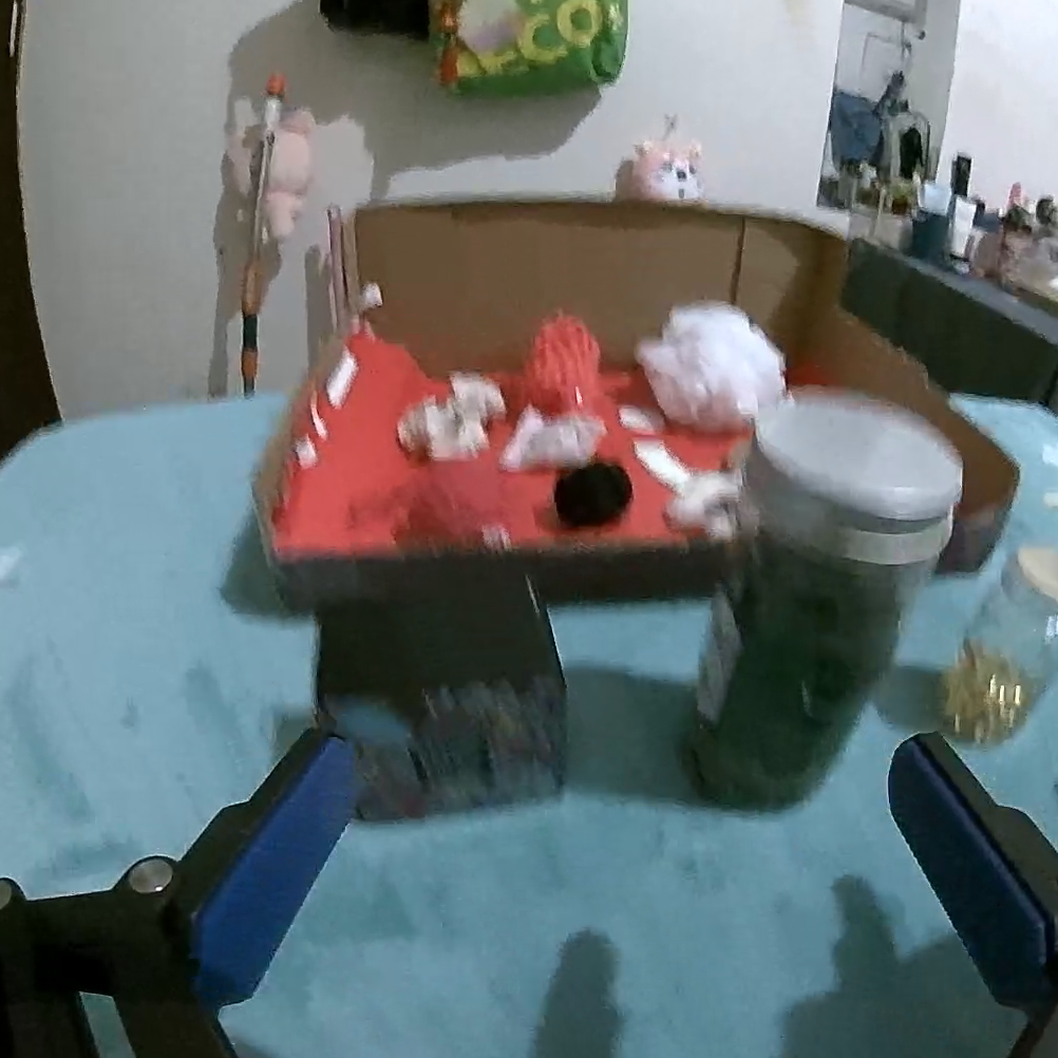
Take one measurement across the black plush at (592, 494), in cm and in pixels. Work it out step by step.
True size ≈ 3.8 cm
Edges: (556, 507), (631, 482)
Size in the image = sqrt((631 - 556)^2 + (507 - 482)^2) = 79 px
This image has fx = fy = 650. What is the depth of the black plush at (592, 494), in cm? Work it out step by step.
Distance from the camera = focal length * true size / size in the image = 650 * 3.8 / 79 = 31.3 cm
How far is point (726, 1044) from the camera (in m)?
0.140
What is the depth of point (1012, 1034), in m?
0.132
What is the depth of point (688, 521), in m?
0.326
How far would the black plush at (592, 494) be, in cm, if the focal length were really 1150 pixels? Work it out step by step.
Distance from the camera = focal length * true size / size in the image = 1150 * 3.8 / 79 = 55.3 cm
